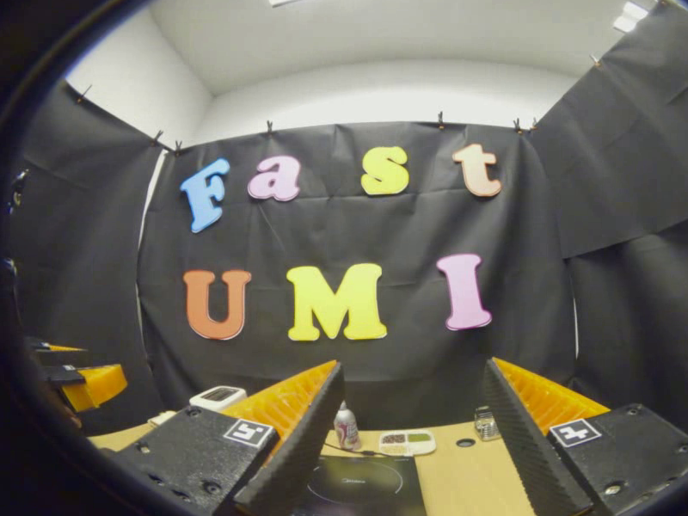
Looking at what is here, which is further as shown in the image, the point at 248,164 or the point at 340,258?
the point at 248,164

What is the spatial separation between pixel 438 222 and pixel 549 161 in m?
0.637

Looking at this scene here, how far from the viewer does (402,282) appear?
100.3 cm

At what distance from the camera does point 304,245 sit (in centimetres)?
110.7

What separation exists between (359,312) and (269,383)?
0.493m

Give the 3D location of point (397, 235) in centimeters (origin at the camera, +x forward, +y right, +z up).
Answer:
(106.2, 20.8, 10.1)

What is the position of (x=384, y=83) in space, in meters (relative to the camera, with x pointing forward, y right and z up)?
(1.871, 0.235, 1.648)

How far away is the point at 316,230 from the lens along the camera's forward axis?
111.9 cm

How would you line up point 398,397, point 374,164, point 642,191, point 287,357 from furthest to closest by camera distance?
point 374,164 → point 287,357 → point 398,397 → point 642,191

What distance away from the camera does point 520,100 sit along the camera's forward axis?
5.223 feet

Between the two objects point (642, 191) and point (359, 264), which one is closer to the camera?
point (642, 191)

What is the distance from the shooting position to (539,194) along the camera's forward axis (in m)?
0.938

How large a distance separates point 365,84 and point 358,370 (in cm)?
231.9

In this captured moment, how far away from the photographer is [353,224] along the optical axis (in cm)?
110.3

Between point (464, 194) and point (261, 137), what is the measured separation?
1.059 metres

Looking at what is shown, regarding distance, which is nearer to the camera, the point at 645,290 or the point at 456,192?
the point at 645,290

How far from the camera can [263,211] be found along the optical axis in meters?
1.165

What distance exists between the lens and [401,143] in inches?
46.56

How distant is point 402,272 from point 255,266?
22.88 inches

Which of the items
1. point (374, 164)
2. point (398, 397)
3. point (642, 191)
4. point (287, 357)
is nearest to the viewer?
point (642, 191)

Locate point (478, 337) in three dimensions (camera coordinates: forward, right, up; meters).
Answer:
(0.877, 0.472, -0.334)

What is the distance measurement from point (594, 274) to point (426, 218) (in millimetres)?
694

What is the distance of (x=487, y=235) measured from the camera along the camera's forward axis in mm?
954
